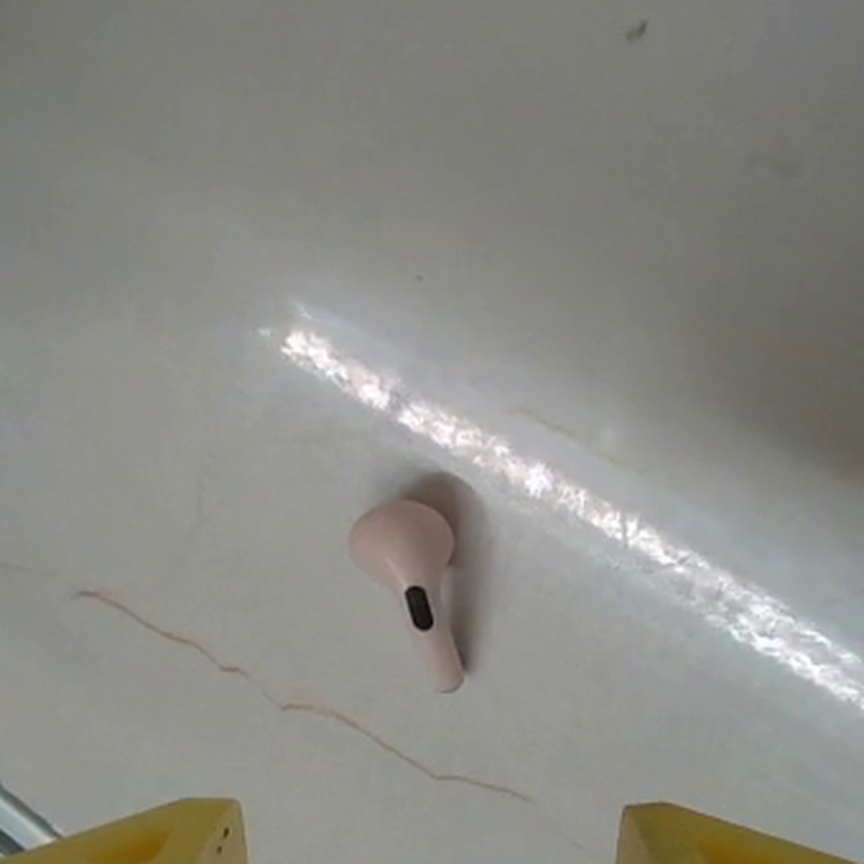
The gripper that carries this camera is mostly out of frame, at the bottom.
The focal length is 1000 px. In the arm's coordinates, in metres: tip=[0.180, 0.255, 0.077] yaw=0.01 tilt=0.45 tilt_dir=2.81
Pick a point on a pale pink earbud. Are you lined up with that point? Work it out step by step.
Pale pink earbud: pixel (403, 541)
Going straight down, the gripper lands at: (603, 599)
Error right in the image ≈ -0.029 m
Error up in the image ≈ 0.006 m
Image right, in the arm's axes = (cos(yaw), sin(yaw)) = (cos(0.01), sin(0.01)) = (1.000, 0.010)
Image up, in the arm's axes = (-sin(yaw), cos(yaw)) = (-0.010, 1.000)
Move = error right × image right + error up × image up = -0.029 × (1.000, 0.010) + 0.006 × (-0.010, 1.000) = (-0.029, 0.006) m
Target = tip + move = (0.180, 0.255) + (-0.029, 0.006) = (0.151, 0.261) m
Distance to move = √((-0.029)² + 0.006²) = 0.030 m
Lined up (within 0.02 m)? 0.030 ≥ 0.02, so no
